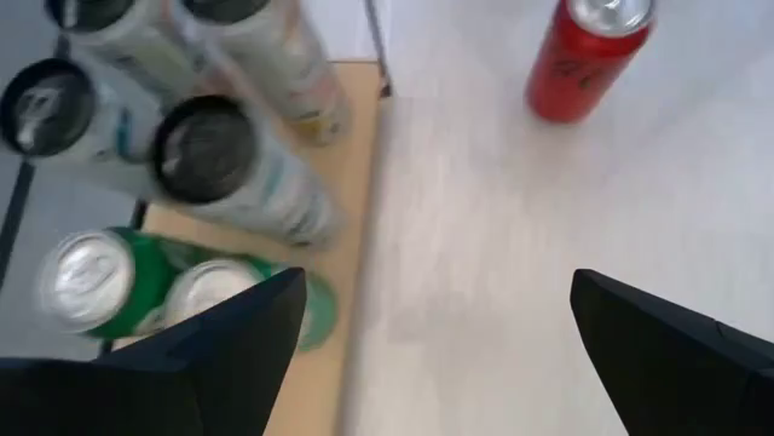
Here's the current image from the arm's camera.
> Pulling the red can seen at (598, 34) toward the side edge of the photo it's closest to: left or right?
Right.
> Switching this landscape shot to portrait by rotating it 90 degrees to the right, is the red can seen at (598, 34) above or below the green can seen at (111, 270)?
Below.
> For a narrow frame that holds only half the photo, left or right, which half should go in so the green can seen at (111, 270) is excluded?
Right.
